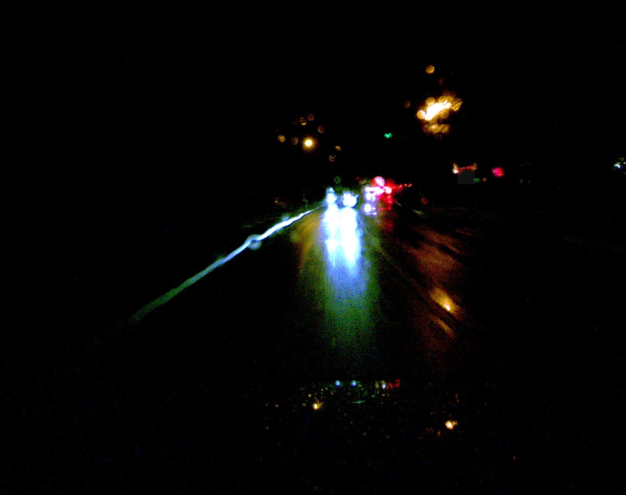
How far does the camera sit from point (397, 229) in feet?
65.7

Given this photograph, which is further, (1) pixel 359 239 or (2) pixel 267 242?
(1) pixel 359 239

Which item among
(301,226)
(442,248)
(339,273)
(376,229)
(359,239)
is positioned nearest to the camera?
(339,273)

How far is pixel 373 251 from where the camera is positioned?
1286 cm

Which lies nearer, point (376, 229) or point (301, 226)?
point (301, 226)

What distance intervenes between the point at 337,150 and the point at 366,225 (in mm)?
33019

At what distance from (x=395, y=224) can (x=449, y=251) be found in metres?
11.5

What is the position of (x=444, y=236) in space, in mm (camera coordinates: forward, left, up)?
(16141, -5822, 474)

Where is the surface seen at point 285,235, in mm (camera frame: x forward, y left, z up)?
(14253, 1064, 445)

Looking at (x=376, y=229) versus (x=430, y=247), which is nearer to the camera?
(x=430, y=247)

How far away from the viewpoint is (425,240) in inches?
598

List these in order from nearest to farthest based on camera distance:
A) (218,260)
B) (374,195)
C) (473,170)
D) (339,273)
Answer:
(218,260)
(339,273)
(473,170)
(374,195)

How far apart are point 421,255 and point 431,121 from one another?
1288 centimetres

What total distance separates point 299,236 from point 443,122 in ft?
43.1

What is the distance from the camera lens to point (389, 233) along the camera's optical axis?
18.4 meters

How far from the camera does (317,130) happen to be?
5626 centimetres

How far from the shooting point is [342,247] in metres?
14.3

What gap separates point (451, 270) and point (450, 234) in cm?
786

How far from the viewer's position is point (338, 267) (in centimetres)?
1026

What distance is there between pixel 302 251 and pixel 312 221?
10150mm

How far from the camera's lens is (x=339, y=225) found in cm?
2419

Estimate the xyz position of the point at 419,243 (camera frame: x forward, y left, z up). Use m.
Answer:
(14.36, -4.20, 0.17)

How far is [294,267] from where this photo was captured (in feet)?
27.1
